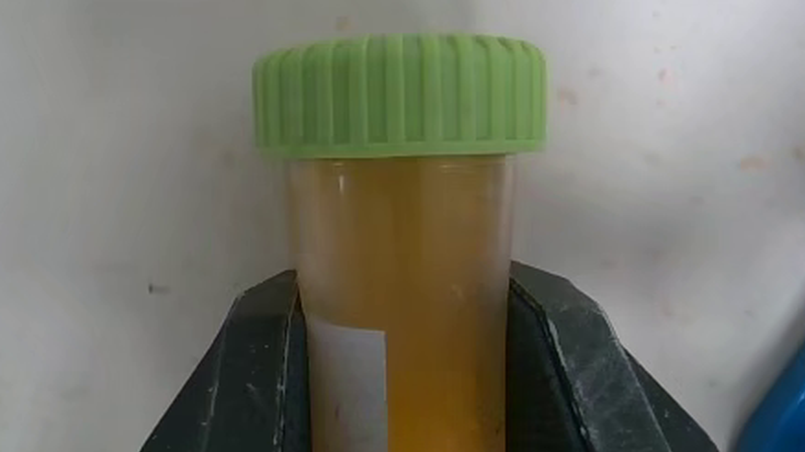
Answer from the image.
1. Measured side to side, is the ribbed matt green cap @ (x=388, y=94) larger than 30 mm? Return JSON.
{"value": false}
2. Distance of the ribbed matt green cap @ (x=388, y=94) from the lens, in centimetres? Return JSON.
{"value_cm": 7.0}
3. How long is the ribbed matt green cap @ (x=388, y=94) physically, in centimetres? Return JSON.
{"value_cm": 3.1}
